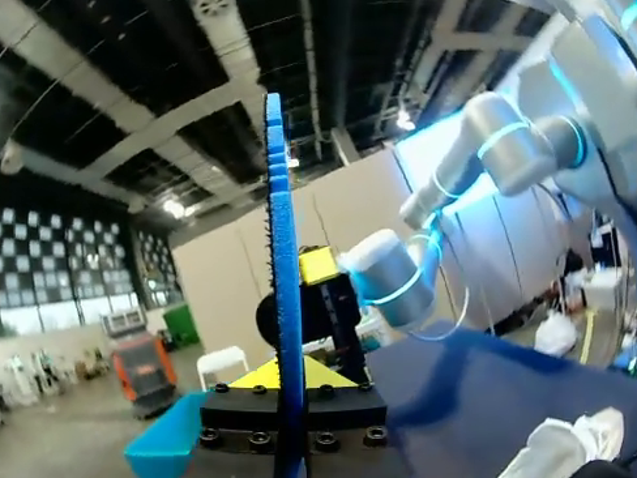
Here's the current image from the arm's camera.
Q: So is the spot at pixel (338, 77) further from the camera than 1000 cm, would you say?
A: no
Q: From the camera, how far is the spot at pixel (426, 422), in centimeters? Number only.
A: 44.2
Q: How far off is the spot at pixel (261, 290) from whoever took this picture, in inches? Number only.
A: 98.0
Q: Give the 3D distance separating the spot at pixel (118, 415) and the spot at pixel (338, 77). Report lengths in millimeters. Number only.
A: 7822
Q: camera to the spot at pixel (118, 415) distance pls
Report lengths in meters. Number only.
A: 2.744
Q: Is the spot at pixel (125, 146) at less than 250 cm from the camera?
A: no
